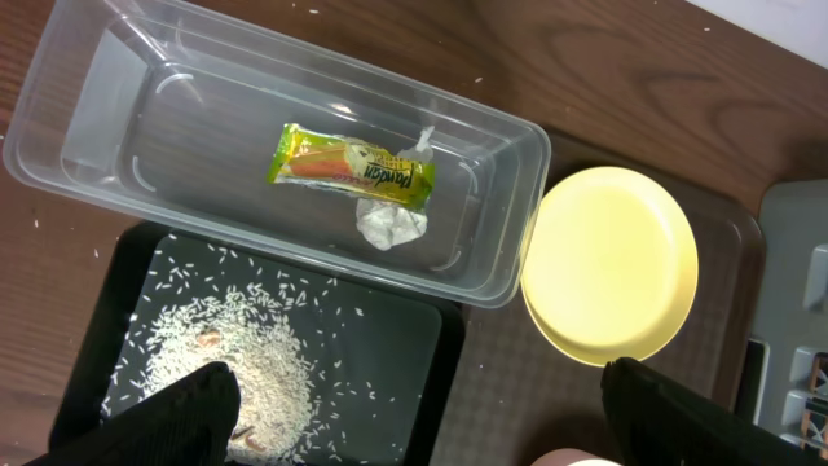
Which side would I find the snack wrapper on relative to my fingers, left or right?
left
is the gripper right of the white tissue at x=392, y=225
yes
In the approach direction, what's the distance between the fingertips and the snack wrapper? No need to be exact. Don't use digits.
twenty-six centimetres
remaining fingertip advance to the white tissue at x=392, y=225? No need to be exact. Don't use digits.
twenty-four centimetres
